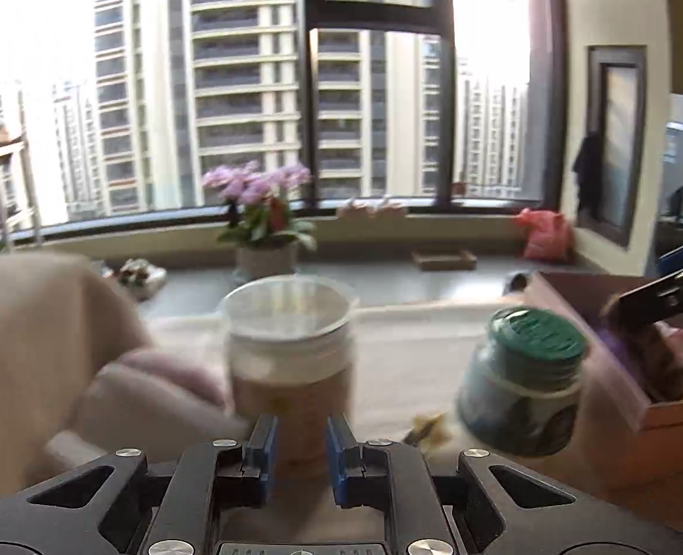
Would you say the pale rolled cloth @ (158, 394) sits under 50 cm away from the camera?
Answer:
yep
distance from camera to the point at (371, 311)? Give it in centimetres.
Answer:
44
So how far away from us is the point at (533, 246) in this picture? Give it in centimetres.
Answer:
216
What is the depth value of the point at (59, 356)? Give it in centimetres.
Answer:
21
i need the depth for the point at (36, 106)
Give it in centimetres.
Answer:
170
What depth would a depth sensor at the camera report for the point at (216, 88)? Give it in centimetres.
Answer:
189
